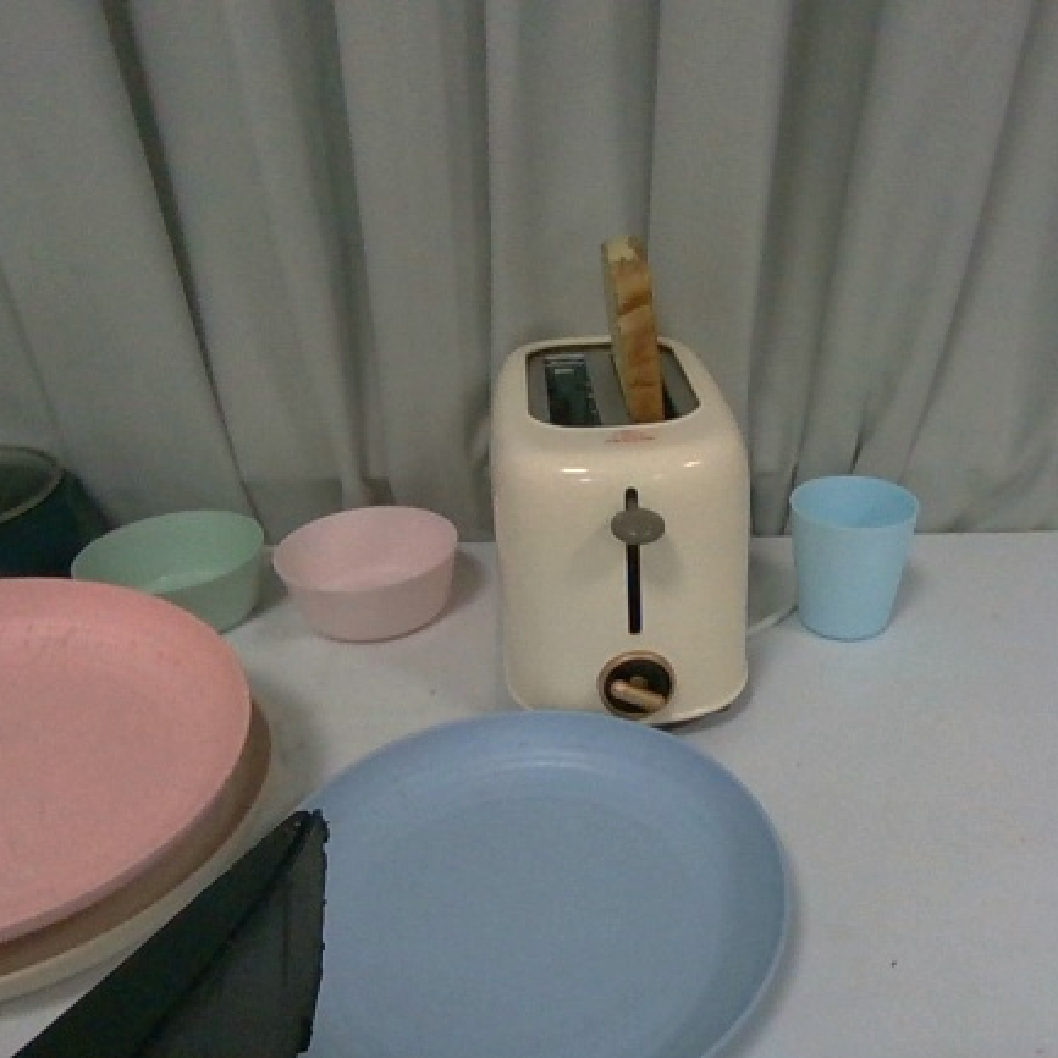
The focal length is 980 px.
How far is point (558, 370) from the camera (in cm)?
58.0
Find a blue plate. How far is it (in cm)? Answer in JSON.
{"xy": [558, 890], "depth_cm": 42.9}
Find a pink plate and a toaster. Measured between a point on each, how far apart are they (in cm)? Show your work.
Pink plate: pixel (30, 734), depth: about 52.6 cm
Toaster: pixel (621, 519), depth: about 45.1 cm
Gap across the image: about 33.9 cm
Depth gap = 52.6 - 45.1 = 7.5 cm
Total distance = sqrt(gap across the image^2 + depth gap^2) = sqrt(33.9^2 + 7.5^2) = 34.7 cm
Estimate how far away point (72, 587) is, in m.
0.546
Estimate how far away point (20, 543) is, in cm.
59.0
